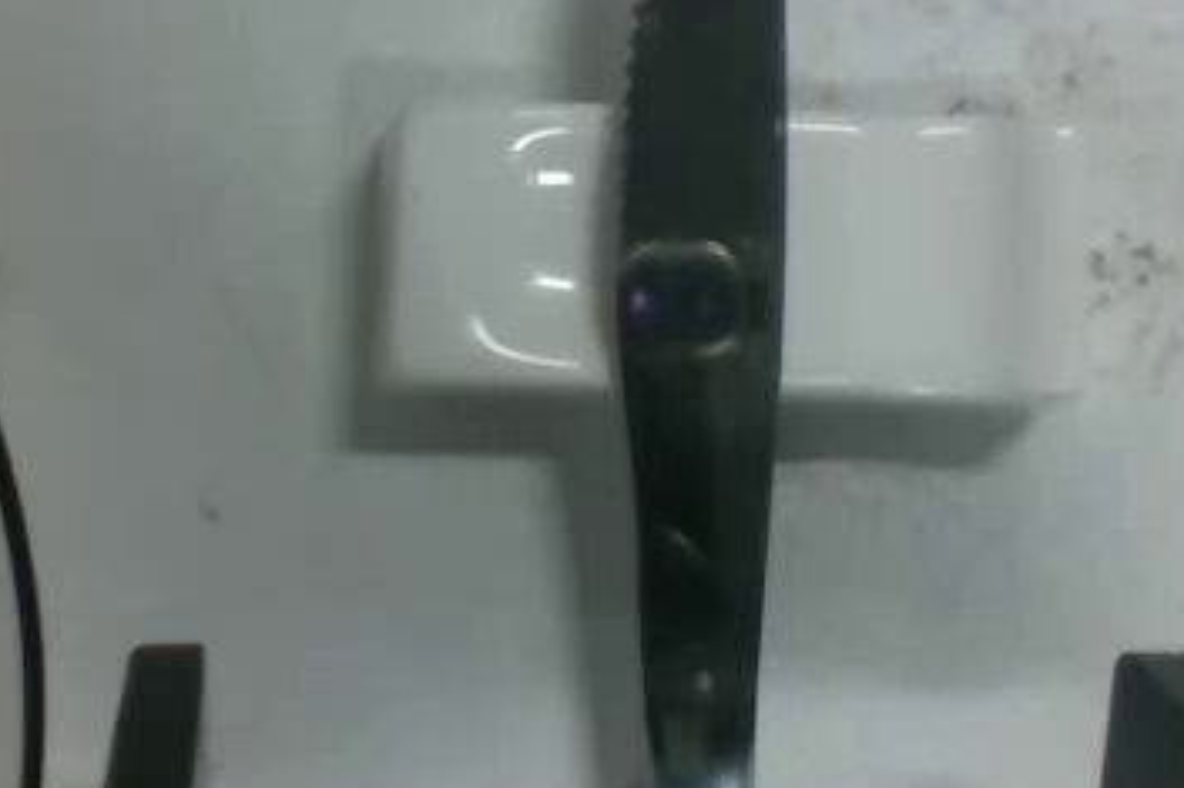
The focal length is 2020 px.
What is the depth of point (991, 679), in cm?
21.3
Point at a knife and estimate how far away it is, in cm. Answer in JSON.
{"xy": [702, 85], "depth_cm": 19.8}
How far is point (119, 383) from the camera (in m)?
0.22
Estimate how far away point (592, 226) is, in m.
0.20
